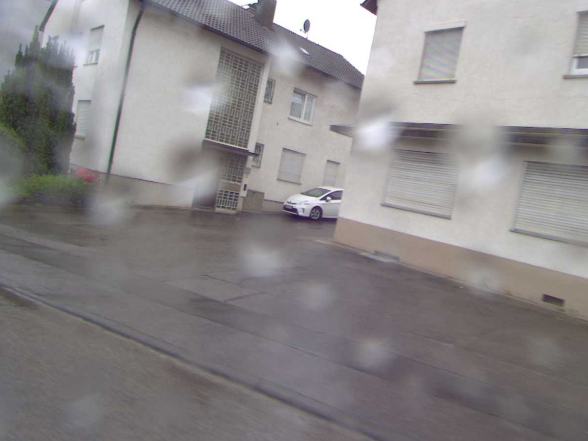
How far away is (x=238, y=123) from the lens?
65.4 ft

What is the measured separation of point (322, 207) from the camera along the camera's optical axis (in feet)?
71.3

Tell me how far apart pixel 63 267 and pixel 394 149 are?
27.5ft

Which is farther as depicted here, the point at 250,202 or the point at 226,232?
the point at 250,202

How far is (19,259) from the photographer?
8037 millimetres

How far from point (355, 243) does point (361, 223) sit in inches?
21.6

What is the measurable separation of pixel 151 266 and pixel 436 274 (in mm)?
6370

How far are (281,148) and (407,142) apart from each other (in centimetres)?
1068

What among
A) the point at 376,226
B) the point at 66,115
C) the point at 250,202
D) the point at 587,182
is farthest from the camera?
the point at 250,202

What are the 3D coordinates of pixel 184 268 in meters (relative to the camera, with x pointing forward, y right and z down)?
(8.42, -1.83, 0.77)

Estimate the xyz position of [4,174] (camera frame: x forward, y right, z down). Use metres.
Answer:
(14.82, -8.32, -1.30)

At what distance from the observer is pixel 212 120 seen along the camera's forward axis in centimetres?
1931

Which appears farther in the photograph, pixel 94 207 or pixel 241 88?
pixel 241 88

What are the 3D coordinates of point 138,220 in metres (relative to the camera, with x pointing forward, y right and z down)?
(14.88, -4.56, -0.01)

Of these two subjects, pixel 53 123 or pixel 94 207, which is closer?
pixel 94 207

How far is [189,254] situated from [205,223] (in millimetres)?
6256

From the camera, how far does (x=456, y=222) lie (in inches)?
437

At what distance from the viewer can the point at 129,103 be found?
17.2 metres

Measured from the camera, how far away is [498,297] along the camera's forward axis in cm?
934

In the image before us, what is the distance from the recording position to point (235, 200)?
809 inches

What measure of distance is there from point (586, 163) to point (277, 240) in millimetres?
7628

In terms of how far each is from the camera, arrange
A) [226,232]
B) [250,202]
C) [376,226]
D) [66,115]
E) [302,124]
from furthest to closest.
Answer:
[302,124], [250,202], [66,115], [226,232], [376,226]

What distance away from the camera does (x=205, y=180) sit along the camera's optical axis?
1959cm
